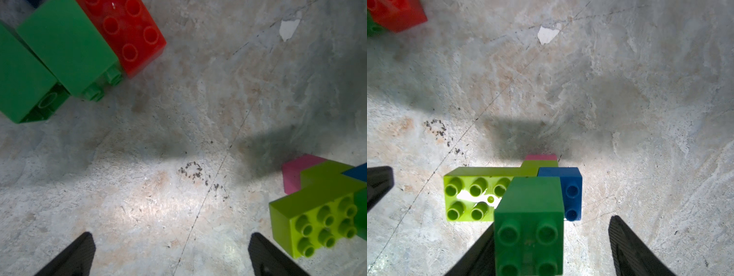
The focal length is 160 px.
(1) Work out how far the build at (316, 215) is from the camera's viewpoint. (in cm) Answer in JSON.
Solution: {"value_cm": 10}
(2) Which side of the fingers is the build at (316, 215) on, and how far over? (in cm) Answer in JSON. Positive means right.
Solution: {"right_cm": 9}
